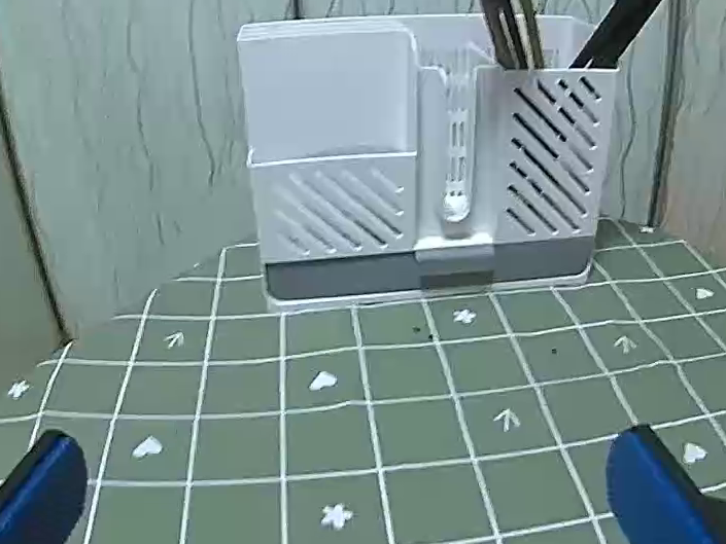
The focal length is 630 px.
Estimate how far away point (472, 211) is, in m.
0.414
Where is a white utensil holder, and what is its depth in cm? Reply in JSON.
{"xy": [487, 178], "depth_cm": 40.1}
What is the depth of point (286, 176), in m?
0.386
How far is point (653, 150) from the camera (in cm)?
71.8
